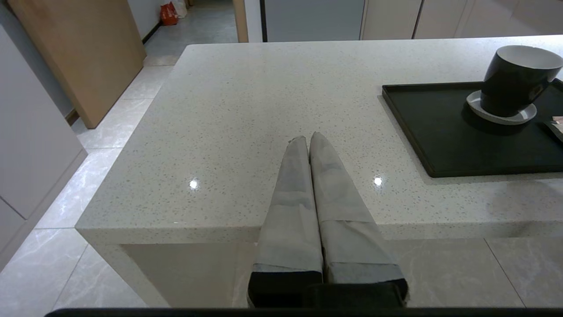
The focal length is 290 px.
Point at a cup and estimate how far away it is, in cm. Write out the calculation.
Pixel: (514, 79)
Opposite edges: (506, 117), (533, 47)
Apparent span = √((533 − 506)² + (117 − 47)²) = 75 px
Physical span ≈ 12.0 cm
Distance from the camera = focal length × physical span ÷ apparent span = 290 × 12.0 ÷ 75 = 46.4 cm
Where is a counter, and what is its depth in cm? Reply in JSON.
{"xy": [264, 96], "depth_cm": 57.8}
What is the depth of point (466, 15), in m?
1.765
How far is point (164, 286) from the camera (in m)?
0.478
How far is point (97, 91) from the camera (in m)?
1.830
